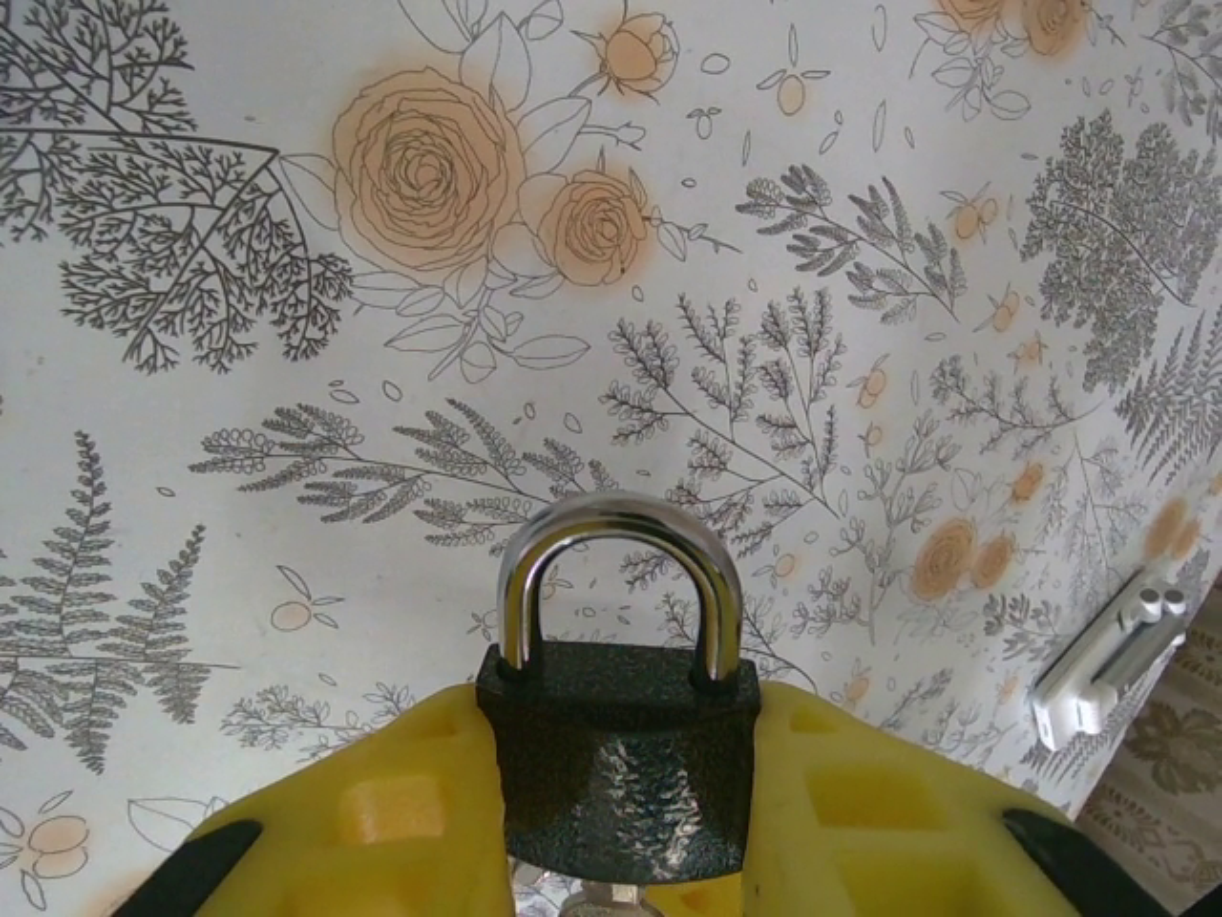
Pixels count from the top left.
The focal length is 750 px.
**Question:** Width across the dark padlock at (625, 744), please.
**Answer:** about 0.032 m

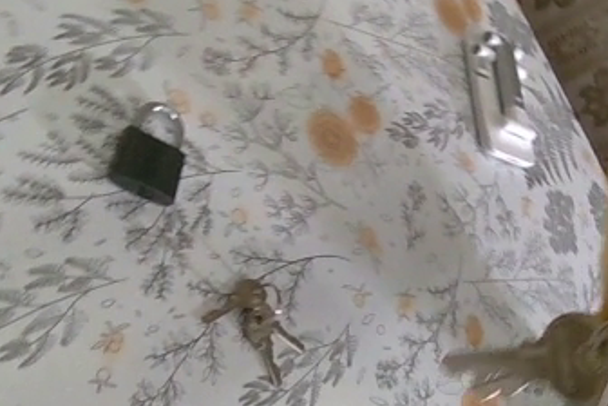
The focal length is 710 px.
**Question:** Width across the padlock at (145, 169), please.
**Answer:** about 0.031 m

